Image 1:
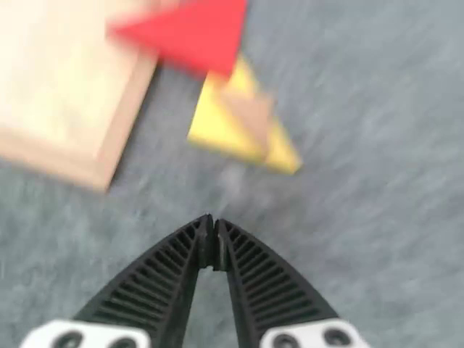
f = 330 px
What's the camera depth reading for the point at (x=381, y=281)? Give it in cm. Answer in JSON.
{"result_cm": 20.3}
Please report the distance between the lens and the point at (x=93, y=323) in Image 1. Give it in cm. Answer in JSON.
{"result_cm": 7.6}
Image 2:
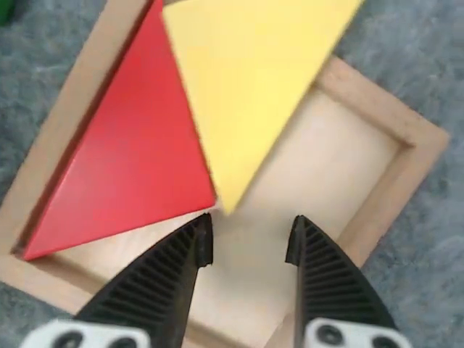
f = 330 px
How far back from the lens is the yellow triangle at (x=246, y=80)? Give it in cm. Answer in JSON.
{"result_cm": 12.0}
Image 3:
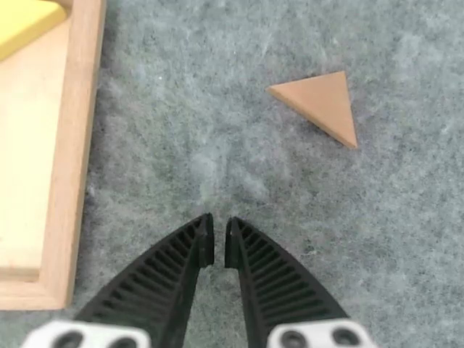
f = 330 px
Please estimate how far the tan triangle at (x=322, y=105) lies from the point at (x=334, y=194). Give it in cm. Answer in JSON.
{"result_cm": 4.1}
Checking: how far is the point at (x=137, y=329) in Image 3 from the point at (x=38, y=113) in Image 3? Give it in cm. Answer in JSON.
{"result_cm": 9.4}
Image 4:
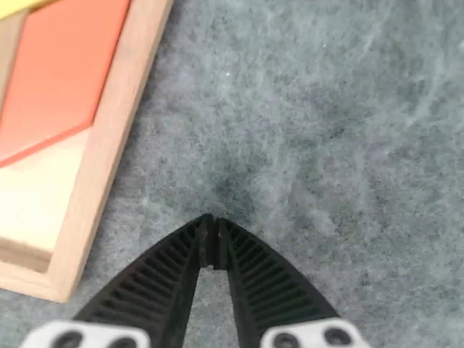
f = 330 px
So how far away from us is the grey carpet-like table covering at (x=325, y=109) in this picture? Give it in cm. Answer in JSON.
{"result_cm": 11.8}
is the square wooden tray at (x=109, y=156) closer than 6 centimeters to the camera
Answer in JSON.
{"result": false}
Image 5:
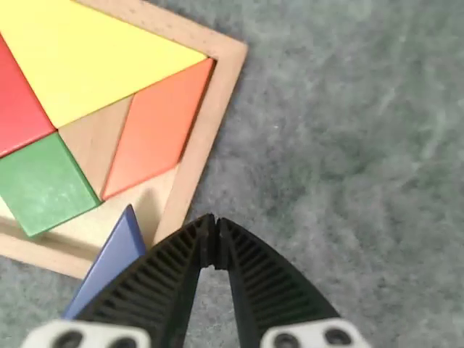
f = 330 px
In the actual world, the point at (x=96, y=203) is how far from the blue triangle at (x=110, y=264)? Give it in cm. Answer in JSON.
{"result_cm": 2.7}
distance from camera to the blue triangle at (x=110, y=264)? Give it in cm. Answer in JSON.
{"result_cm": 14.1}
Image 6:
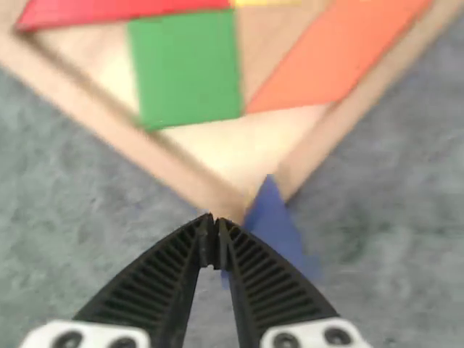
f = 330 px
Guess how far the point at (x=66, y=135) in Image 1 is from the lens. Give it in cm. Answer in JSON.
{"result_cm": 16.3}
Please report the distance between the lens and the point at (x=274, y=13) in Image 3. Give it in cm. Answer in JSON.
{"result_cm": 15.0}
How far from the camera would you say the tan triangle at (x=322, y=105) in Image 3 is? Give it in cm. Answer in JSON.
{"result_cm": 14.3}
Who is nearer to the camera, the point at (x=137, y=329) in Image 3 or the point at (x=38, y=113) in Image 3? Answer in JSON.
{"result": "point at (x=137, y=329) in Image 3"}
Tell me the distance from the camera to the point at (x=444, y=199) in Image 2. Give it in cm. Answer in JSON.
{"result_cm": 12.9}
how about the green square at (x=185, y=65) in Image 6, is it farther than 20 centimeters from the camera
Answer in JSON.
{"result": false}
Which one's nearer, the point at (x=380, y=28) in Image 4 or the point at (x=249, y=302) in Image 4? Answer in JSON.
{"result": "point at (x=249, y=302) in Image 4"}
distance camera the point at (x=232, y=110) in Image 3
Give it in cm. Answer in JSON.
{"result_cm": 14.3}
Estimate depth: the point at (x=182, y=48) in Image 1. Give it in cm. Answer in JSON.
{"result_cm": 17.7}
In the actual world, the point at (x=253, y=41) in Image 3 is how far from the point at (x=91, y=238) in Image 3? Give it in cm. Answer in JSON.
{"result_cm": 10.8}
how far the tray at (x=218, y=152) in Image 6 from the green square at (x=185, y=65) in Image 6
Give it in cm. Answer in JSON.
{"result_cm": 3.5}
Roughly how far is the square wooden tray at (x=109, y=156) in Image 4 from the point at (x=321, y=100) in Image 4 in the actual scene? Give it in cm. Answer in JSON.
{"result_cm": 7.6}
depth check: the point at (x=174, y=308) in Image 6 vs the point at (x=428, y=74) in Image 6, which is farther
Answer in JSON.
{"result": "point at (x=428, y=74) in Image 6"}
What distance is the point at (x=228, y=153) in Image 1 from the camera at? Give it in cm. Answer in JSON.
{"result_cm": 18.8}
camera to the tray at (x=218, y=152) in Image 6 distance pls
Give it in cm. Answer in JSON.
{"result_cm": 12.9}
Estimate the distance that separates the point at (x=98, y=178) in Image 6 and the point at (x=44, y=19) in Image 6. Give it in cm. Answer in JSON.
{"result_cm": 5.8}
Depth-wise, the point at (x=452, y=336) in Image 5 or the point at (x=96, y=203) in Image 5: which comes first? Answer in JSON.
{"result": "point at (x=96, y=203) in Image 5"}
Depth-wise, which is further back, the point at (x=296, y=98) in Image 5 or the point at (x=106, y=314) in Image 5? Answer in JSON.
{"result": "point at (x=296, y=98) in Image 5"}
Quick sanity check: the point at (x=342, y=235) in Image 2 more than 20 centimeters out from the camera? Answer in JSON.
{"result": false}
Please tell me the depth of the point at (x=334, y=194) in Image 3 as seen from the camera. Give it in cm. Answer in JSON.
{"result_cm": 15.1}
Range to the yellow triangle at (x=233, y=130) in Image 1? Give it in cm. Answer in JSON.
{"result_cm": 18.2}
